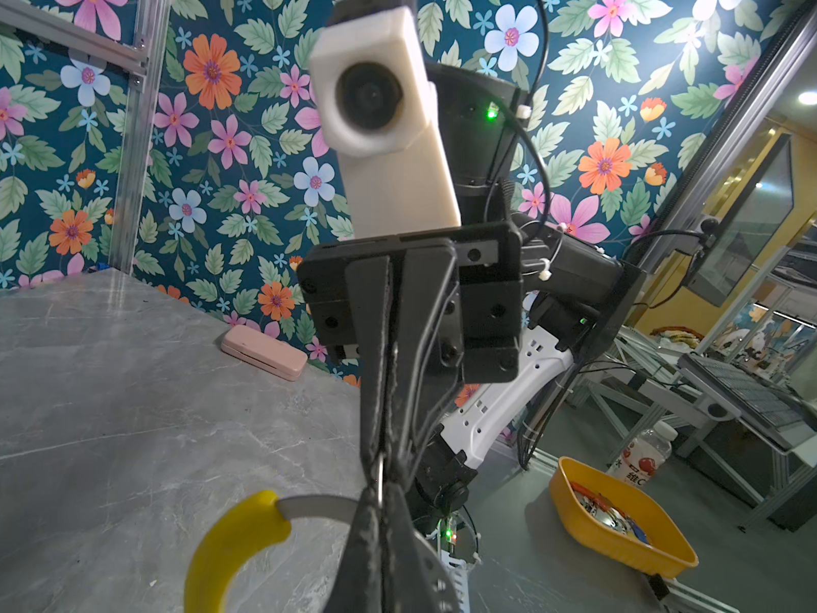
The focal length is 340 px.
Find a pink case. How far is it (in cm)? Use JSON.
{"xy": [269, 354], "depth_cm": 68.4}
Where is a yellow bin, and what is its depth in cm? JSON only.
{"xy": [664, 558], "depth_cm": 60.1}
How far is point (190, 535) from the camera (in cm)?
39.2
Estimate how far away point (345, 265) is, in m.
0.155
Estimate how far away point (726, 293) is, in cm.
68.8
